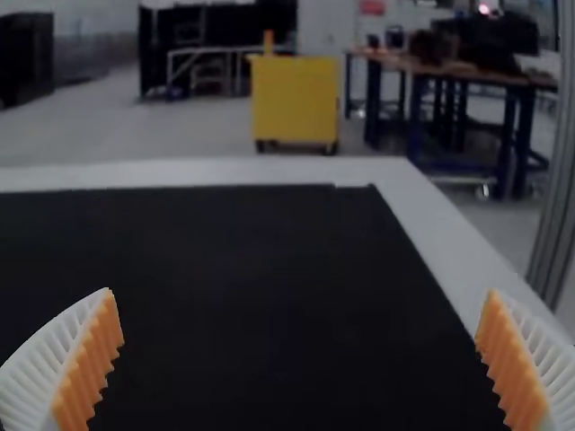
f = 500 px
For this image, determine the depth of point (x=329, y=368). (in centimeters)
43.2

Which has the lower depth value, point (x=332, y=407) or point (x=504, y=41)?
point (x=332, y=407)

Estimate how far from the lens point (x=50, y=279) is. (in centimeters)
57.2

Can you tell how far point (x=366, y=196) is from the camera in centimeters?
88.2

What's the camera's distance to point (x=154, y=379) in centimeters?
40.6

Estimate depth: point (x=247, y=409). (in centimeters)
37.7

